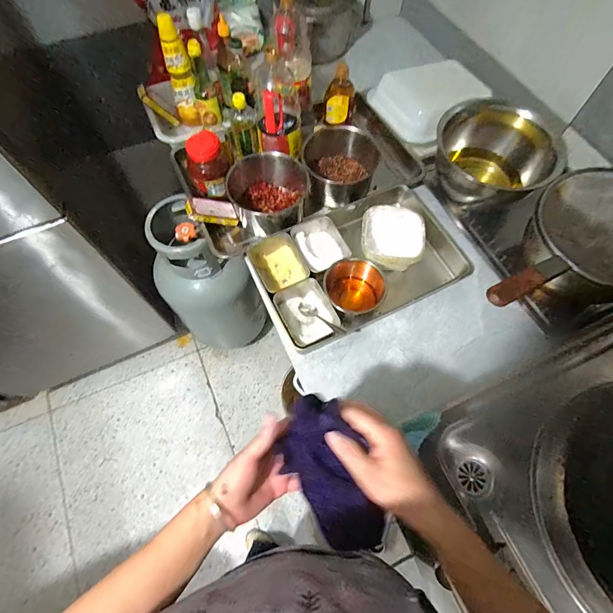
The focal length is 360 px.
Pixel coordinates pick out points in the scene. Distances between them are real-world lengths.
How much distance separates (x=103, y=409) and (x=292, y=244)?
3.952 ft

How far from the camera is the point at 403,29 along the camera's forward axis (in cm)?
148.5

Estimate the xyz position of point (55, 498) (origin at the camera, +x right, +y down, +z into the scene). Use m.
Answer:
(-0.991, 0.759, 1.421)

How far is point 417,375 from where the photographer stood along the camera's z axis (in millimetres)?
752

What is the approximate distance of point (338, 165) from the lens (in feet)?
3.318

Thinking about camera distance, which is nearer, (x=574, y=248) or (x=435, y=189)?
(x=574, y=248)

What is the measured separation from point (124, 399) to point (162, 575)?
4.330ft

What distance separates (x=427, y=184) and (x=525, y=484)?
75.3 cm

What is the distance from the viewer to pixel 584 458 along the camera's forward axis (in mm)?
736

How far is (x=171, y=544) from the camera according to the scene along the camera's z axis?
0.379m

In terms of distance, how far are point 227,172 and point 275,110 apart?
0.636 feet

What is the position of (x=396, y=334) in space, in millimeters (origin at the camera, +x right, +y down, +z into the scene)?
(201, 64, 807)

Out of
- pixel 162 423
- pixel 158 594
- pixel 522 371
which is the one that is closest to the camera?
pixel 158 594

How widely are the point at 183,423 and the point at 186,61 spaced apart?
1.276 metres

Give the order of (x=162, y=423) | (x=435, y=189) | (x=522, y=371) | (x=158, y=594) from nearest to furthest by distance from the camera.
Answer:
(x=158, y=594), (x=522, y=371), (x=435, y=189), (x=162, y=423)

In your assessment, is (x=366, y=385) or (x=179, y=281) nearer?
(x=366, y=385)

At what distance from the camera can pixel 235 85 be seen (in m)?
1.118

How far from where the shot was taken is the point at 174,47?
0.991 m

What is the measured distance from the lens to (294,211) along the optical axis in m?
0.907

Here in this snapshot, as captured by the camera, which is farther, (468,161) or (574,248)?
(468,161)

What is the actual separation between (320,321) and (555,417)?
0.490m

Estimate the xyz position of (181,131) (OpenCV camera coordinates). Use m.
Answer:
(-0.391, -0.547, 1.127)

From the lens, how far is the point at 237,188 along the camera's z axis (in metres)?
0.945
